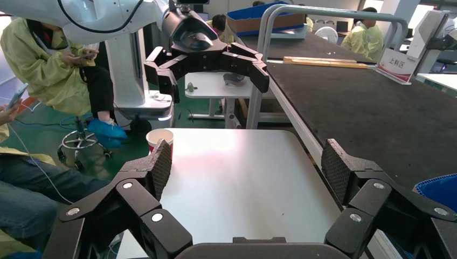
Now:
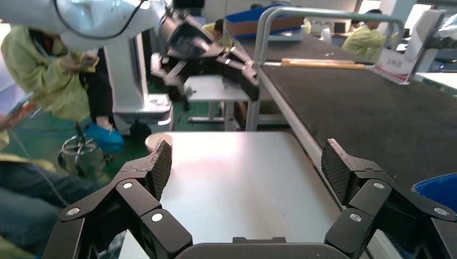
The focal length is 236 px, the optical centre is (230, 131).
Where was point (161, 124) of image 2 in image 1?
[161, 121]
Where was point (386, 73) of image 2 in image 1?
[388, 73]
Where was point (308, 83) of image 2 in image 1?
[310, 81]
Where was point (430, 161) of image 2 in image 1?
[432, 161]
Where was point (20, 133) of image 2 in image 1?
[20, 127]
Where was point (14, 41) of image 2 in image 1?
[13, 34]
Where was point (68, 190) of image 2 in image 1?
[68, 184]
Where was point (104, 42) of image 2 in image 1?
[107, 35]
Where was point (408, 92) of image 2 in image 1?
[410, 92]
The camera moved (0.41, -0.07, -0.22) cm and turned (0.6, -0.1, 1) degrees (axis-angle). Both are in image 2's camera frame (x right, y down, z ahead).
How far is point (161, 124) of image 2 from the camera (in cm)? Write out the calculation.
Same point in image 1: (161, 121)
Lens distortion: small
Corrected for the turn = (161, 121) rotated by (-0.6, 0.1, -1) degrees = (161, 125)
Disparity in y = 125 − 124 = 1 px, too small to triangulate
Depth by eye ≈ 217.6 cm
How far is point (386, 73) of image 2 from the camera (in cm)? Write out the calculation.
Same point in image 1: (388, 73)
Lens distortion: small
Corrected for the turn = (388, 73) rotated by (-0.6, 0.1, -1) degrees = (387, 73)
Disparity in x = 387 − 386 = 1 px, too small to triangulate
Depth by eye ≈ 103.3 cm
